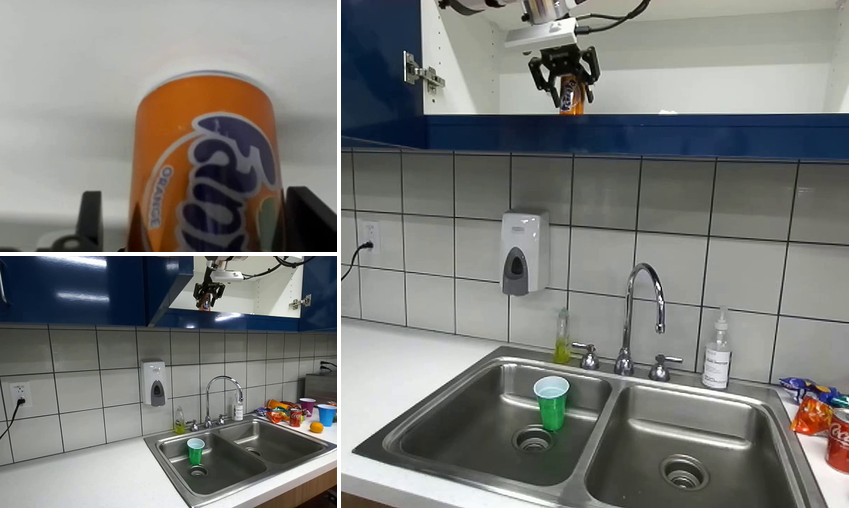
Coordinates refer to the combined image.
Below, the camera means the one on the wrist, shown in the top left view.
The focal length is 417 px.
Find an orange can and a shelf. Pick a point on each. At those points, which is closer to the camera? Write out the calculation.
Orange can: pixel (205, 179), depth ≈ 13.5 cm
Shelf: pixel (45, 151), depth ≈ 22.3 cm
Compare the depths: 13.5 < 22.3
Closer to the camera: orange can
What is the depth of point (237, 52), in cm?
14.9
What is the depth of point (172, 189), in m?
0.138
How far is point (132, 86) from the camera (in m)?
0.170
